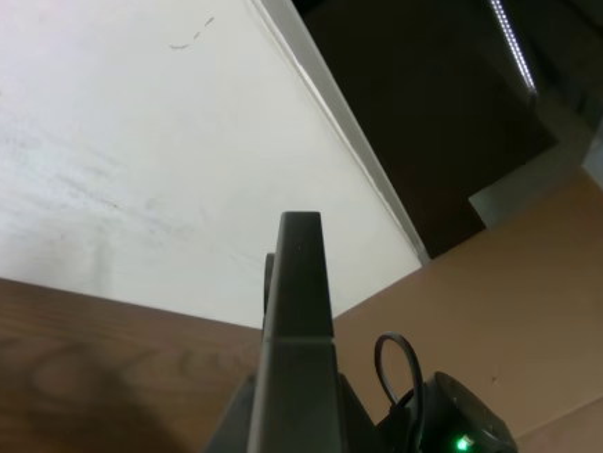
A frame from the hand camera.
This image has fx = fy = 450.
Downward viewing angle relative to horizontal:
10 degrees
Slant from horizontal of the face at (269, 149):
90 degrees
